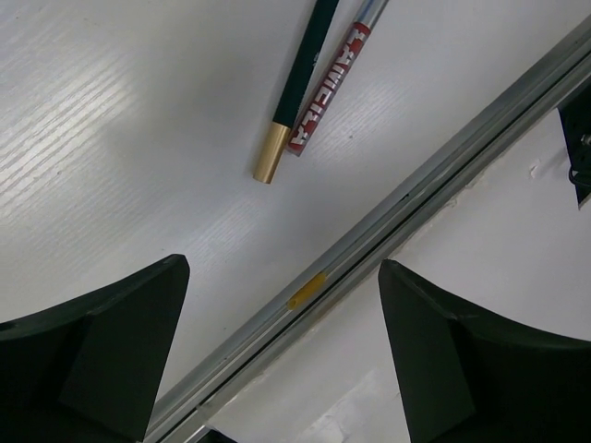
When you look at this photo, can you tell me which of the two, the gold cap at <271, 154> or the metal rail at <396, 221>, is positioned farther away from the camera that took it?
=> The metal rail is farther.
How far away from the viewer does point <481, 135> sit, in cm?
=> 31 centimetres from the camera.
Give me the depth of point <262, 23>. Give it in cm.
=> Maybe 22 centimetres.
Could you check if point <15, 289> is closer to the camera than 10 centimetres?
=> No
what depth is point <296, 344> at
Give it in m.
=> Depth: 0.30 metres.
